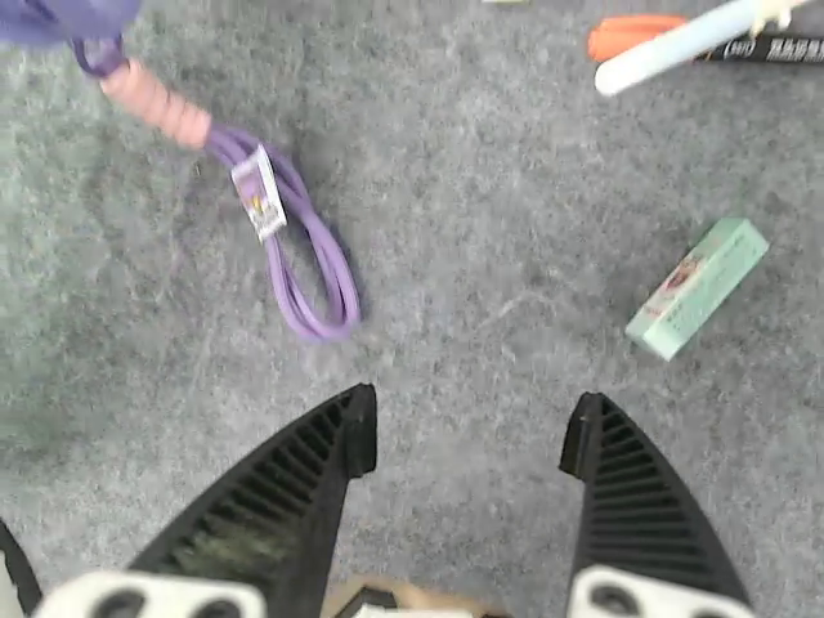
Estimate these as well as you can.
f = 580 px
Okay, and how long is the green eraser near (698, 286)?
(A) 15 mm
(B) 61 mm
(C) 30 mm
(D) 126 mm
(B)
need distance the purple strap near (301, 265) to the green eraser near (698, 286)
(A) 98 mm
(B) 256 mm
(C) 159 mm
(C)
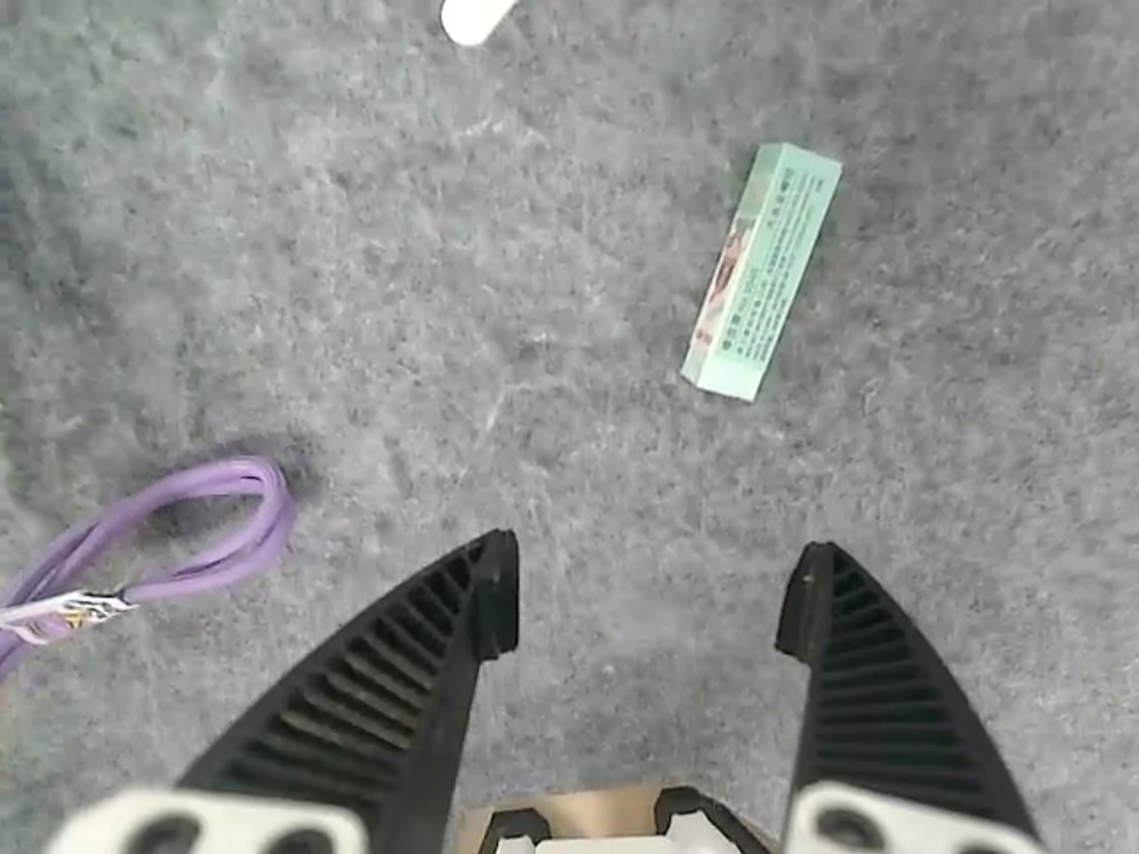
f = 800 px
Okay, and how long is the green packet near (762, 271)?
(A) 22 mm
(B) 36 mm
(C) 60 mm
(C)
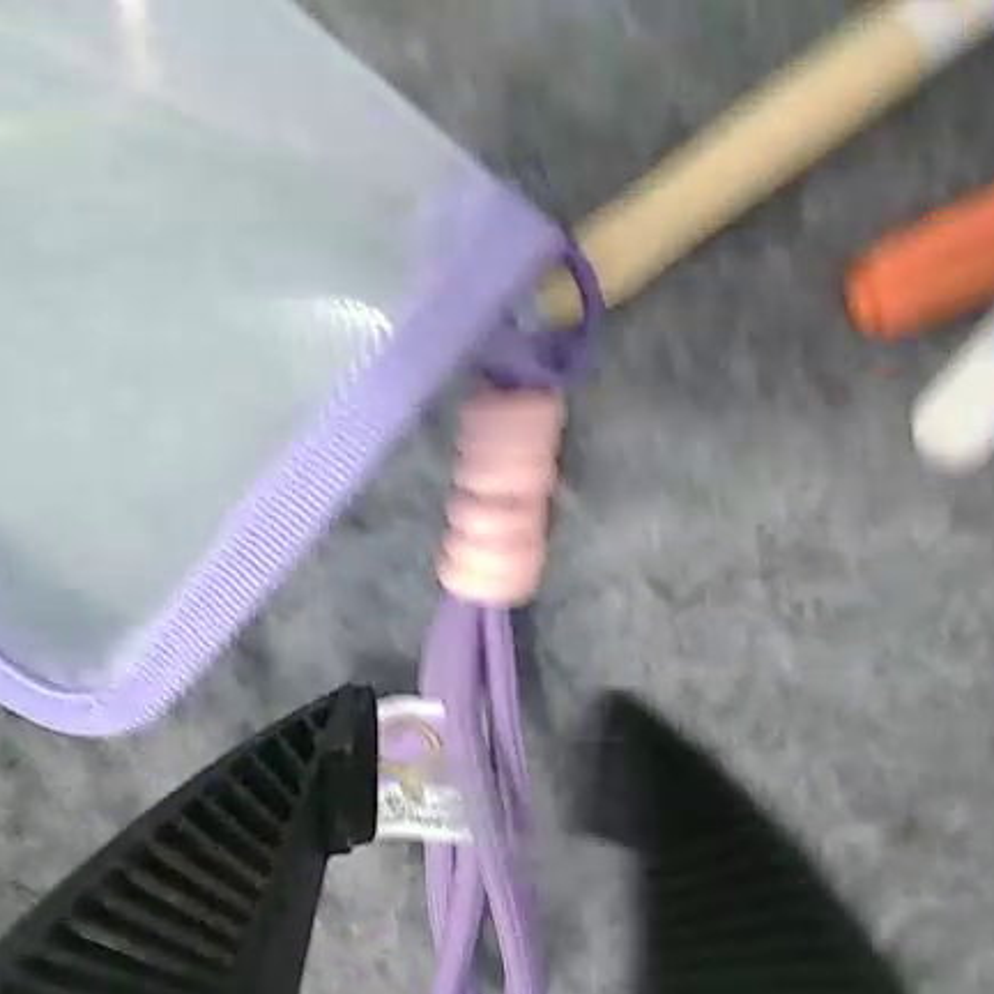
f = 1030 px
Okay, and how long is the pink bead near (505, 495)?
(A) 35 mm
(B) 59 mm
(A)
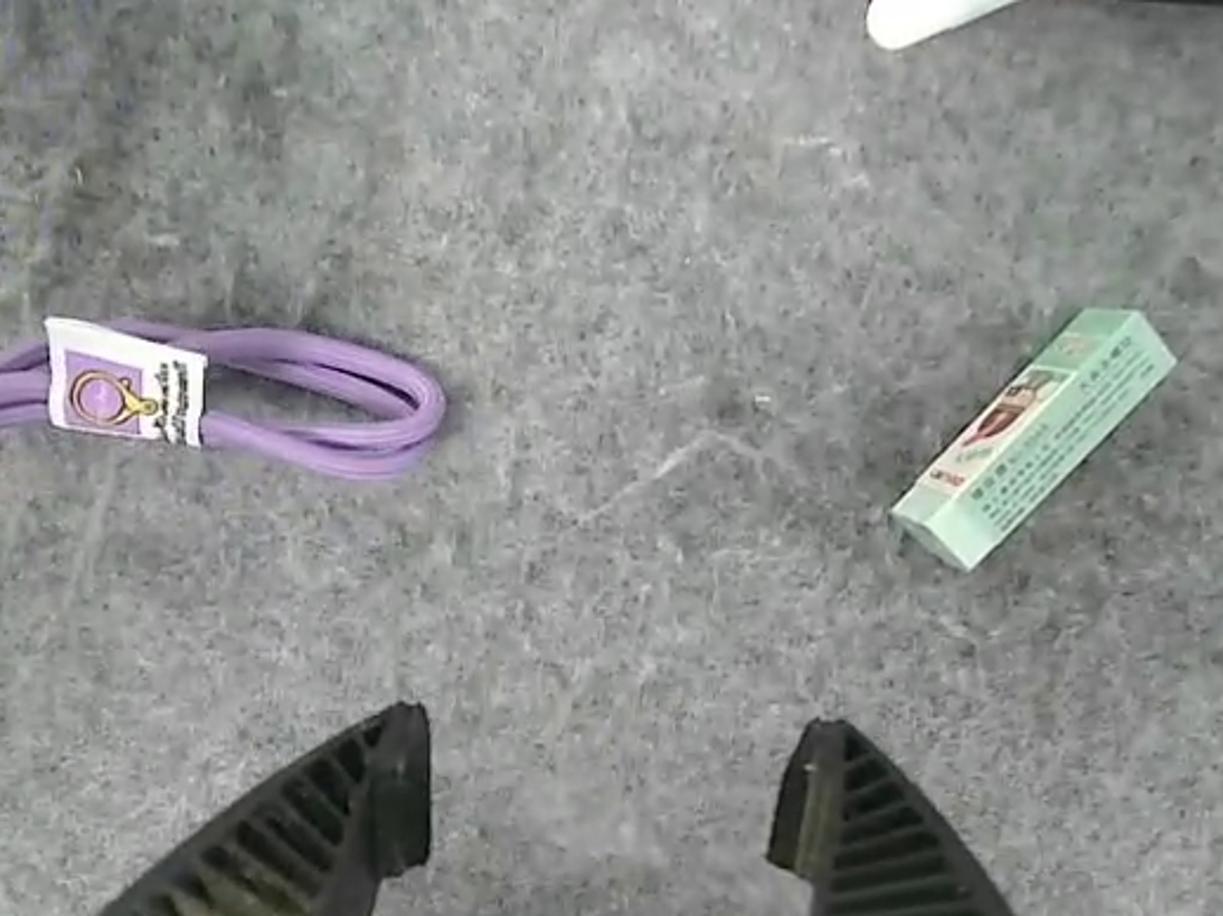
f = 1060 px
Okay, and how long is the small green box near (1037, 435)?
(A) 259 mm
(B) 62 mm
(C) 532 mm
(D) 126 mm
(B)
